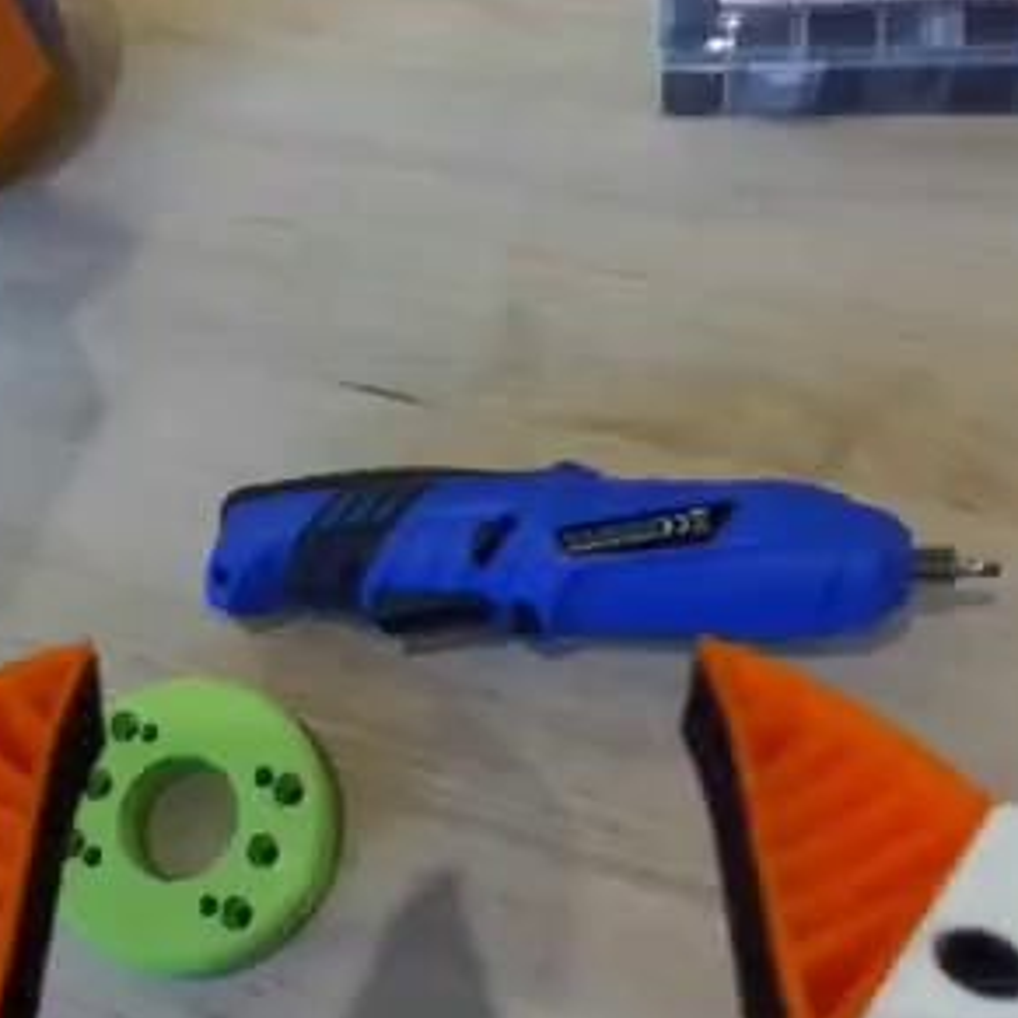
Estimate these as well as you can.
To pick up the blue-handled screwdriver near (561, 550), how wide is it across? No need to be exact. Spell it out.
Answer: forty-six millimetres
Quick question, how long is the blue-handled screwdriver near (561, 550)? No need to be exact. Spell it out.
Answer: two hundred twenty-one millimetres
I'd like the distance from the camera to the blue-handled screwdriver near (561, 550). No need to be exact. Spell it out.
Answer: three hundred sixty-five millimetres
